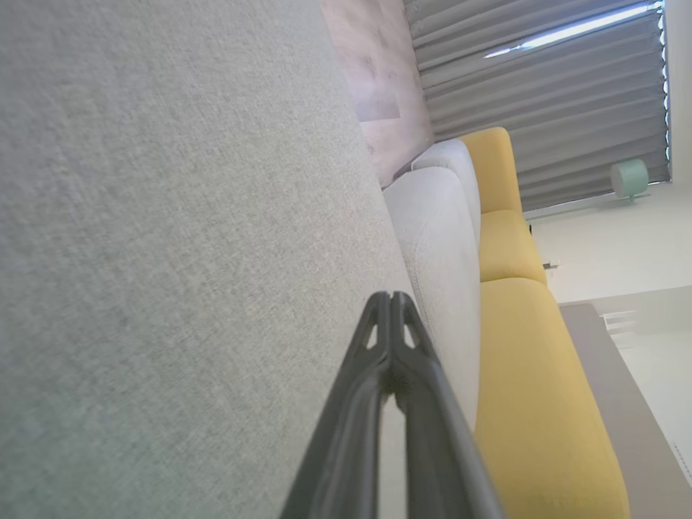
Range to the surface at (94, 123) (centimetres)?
13.3 centimeters
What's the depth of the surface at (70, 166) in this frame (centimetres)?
12.4 centimeters
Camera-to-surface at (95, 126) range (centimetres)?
13.3 centimeters
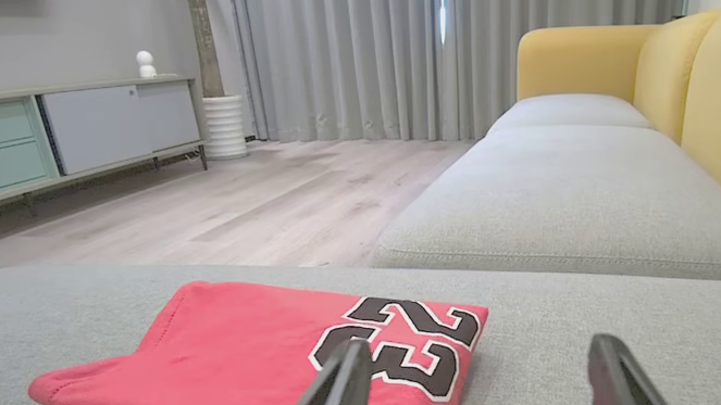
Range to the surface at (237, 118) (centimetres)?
360.2 centimeters
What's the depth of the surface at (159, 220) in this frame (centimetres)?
231.1 centimeters
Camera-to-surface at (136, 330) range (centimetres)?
42.4 centimeters
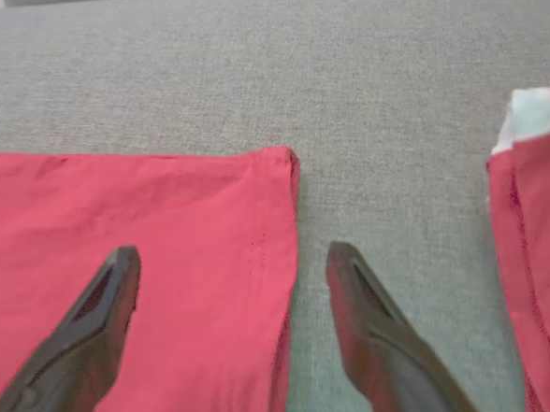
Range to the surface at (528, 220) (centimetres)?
14.2 centimeters
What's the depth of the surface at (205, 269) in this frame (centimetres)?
16.7 centimeters
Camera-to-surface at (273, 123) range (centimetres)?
20.8 centimeters
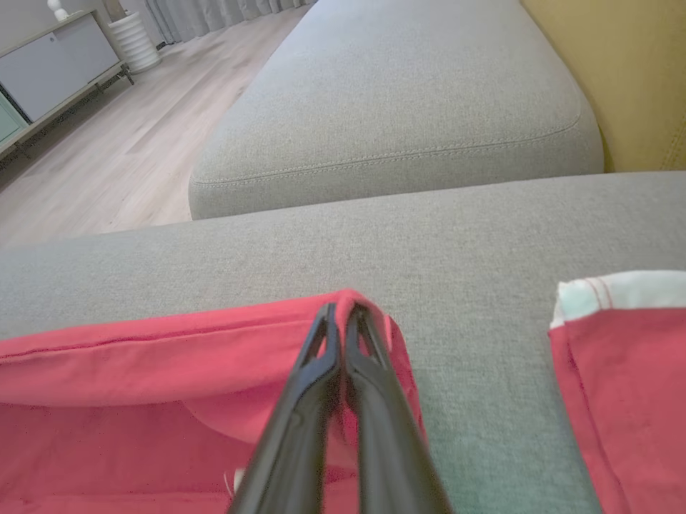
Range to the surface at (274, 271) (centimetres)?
25.7 centimeters
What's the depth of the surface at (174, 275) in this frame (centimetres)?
28.2 centimeters
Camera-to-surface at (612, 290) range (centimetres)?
13.2 centimeters
